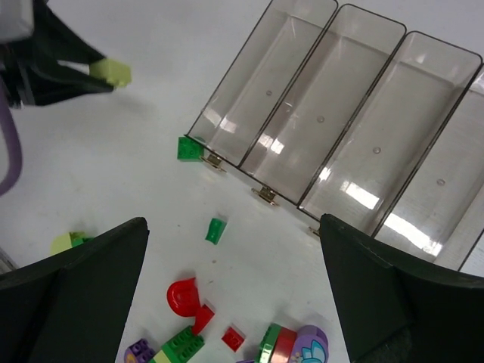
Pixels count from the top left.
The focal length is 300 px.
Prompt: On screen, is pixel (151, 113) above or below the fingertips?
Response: above

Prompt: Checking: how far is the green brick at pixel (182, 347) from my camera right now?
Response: about 34.8 cm

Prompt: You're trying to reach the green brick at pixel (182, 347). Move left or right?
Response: left

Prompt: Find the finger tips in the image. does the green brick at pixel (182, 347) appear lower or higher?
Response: lower

